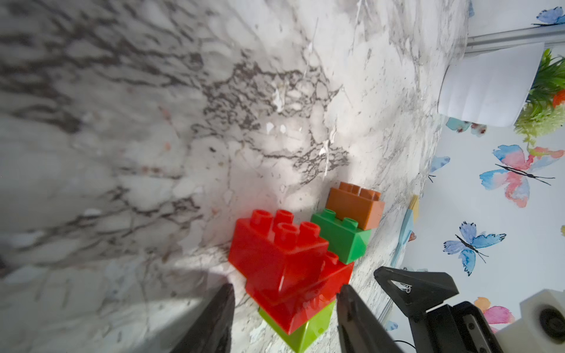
Input: Does the orange brick located at column 354, row 202 appear on the left or right relative to the tool tip?
A: left B: right
Output: B
Input: Does the lime green brick located at column 307, row 334 appear on the left or right relative to the tool tip?
A: left B: right
Output: B
Input: Would you say the end effector should go up or down, in its camera view, to point directly at the lime green brick located at column 307, row 334?
A: down B: up
Output: A
